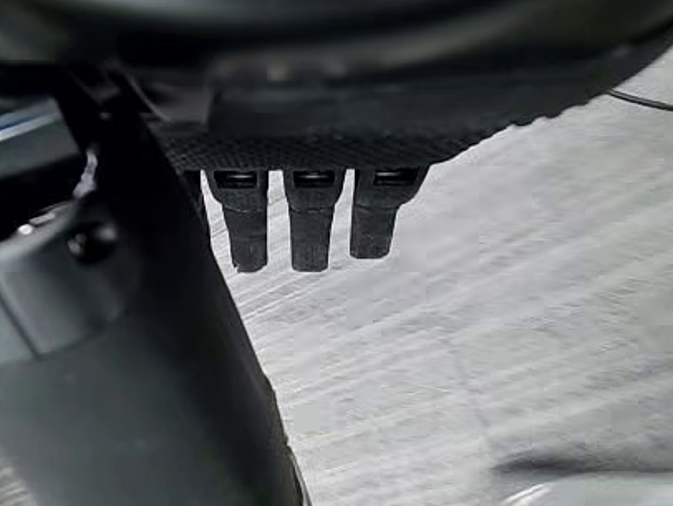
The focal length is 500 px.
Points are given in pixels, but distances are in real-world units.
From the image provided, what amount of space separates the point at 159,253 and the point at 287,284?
26.99 inches

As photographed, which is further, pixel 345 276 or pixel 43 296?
pixel 345 276

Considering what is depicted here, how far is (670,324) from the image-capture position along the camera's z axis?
557 mm

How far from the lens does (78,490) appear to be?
58 mm

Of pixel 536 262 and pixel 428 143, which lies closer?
pixel 428 143

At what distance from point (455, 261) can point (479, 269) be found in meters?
0.032

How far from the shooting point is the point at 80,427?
54mm

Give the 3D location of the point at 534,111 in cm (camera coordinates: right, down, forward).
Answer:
(2.4, -1.7, 6.6)

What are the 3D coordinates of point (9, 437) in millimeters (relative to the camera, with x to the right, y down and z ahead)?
(-40, 22, 55)

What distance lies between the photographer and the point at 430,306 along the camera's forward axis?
0.654m

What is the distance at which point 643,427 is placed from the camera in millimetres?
537

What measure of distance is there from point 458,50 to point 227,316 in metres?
0.042

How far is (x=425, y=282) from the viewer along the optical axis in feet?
2.181

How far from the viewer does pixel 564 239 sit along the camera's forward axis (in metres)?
0.617

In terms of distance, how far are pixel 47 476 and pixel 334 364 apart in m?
0.636

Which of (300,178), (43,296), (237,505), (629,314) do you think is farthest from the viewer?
(629,314)

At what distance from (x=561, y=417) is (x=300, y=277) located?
371 millimetres

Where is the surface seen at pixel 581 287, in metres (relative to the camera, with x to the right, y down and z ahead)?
(0.271, 0.041, 0.596)

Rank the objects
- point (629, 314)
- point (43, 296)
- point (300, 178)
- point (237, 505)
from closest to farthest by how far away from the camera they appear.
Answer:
point (43, 296) → point (237, 505) → point (300, 178) → point (629, 314)

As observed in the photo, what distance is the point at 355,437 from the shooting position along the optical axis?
25.30 inches

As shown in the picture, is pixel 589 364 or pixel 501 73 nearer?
pixel 501 73

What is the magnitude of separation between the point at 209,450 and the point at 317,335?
64.3 cm

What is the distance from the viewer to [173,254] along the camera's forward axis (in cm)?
5.9
